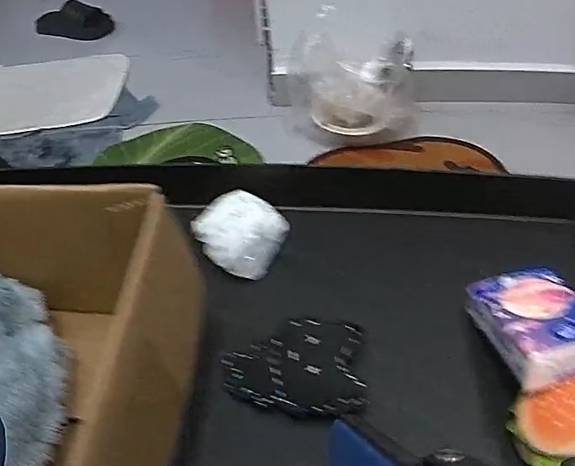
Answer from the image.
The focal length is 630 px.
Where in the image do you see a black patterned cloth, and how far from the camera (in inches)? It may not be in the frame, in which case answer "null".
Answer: (295, 369), 12 in
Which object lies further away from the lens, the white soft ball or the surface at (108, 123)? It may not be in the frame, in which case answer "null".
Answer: surface at (108, 123)
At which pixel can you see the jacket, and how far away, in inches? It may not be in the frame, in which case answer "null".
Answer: null
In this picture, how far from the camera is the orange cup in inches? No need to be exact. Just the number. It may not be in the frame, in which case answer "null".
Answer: null
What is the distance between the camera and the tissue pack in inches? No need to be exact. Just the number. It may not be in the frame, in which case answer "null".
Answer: 11
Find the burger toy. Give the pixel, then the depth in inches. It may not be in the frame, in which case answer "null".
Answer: (568, 415), 10 in
